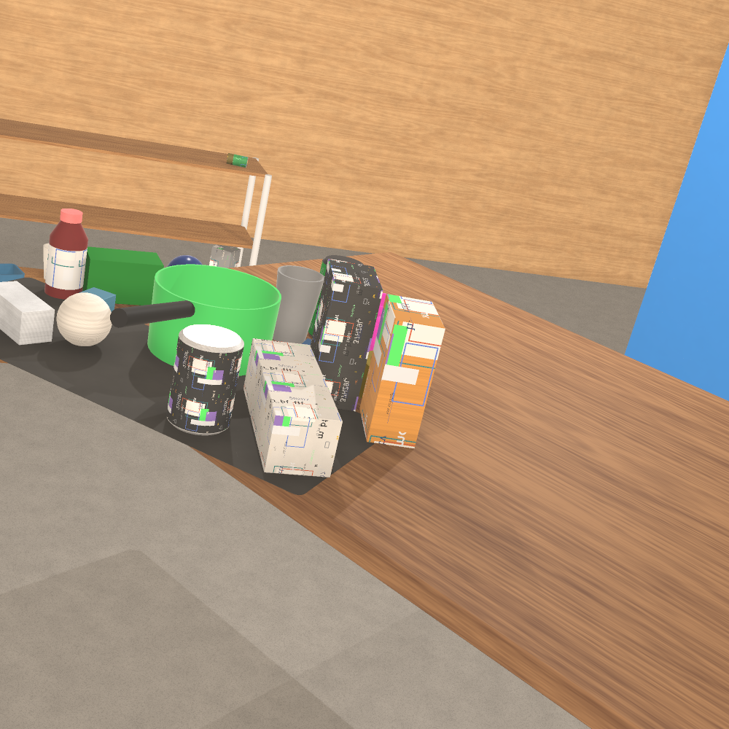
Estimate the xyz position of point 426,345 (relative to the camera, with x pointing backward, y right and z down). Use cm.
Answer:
(-115.2, 7.2, -2.2)

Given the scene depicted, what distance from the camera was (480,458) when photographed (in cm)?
122.2

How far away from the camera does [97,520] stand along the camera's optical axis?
7.644 feet

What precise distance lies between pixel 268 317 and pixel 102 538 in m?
1.184

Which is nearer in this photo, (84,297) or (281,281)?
(84,297)

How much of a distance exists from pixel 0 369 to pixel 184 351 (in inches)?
81.42

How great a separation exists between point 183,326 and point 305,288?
21.1cm

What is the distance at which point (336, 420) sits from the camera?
1065 millimetres

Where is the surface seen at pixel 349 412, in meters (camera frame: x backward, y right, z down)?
(-1.262, -0.019, 0.062)

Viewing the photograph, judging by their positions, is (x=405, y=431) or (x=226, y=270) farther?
(x=226, y=270)

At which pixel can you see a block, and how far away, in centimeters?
[25,315], 122.7 centimeters

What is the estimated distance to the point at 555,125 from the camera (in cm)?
505.8

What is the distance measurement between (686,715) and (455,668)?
1.315m

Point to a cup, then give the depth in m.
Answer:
(296, 302), 1.401 m

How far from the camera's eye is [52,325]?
1.260 metres

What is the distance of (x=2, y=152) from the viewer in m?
4.385

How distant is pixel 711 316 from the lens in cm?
306.2

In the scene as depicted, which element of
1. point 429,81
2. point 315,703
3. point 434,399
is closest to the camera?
point 434,399

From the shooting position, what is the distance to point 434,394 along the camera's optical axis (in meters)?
1.383
